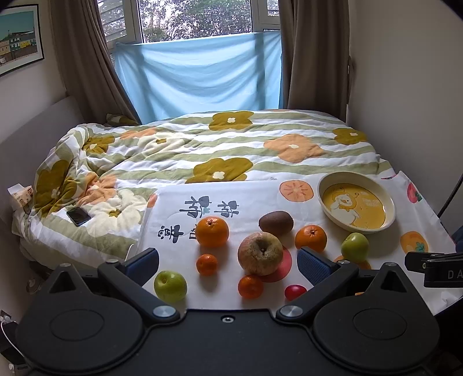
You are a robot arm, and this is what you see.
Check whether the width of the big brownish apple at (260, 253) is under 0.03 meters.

no

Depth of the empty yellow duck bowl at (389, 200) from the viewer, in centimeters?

40.6 centimeters

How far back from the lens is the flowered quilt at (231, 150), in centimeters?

102.1 centimeters

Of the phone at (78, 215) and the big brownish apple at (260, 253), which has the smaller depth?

the big brownish apple

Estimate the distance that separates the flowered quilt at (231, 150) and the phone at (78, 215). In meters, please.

0.772 meters

